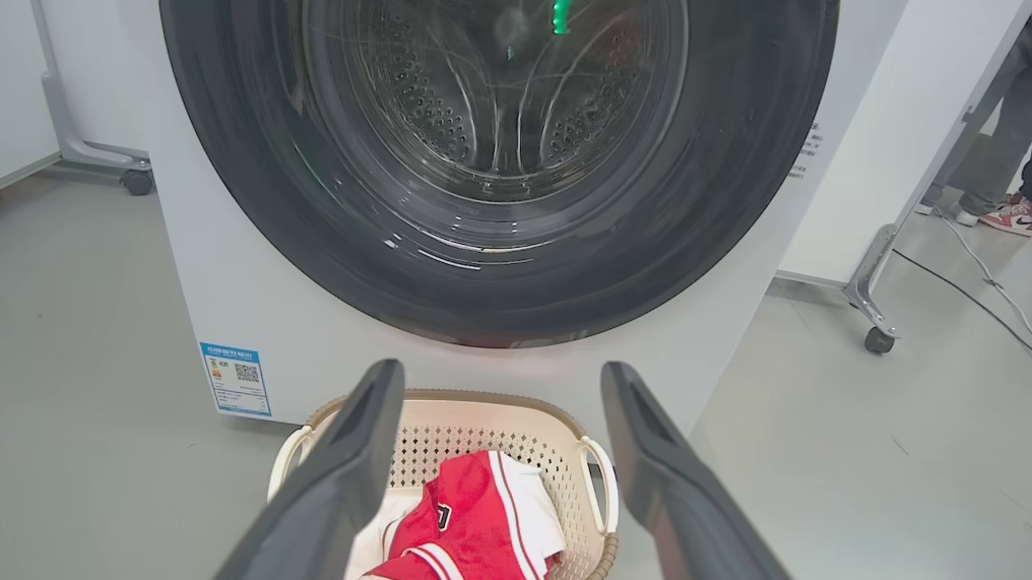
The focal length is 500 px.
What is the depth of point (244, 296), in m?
0.52
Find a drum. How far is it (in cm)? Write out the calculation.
Position in the image: (415, 105)
Opposite edges: (320, 67), (667, 74)
Apparent size = sqrt((667 - 320)^2 + (74 - 67)^2) = 347 px
Physical size: about 27.7 cm
Distance from the camera = focal length * physical size / apparent size = 500 * 27.7 / 347 = 39.9 cm
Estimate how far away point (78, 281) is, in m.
0.70
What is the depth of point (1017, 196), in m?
1.71
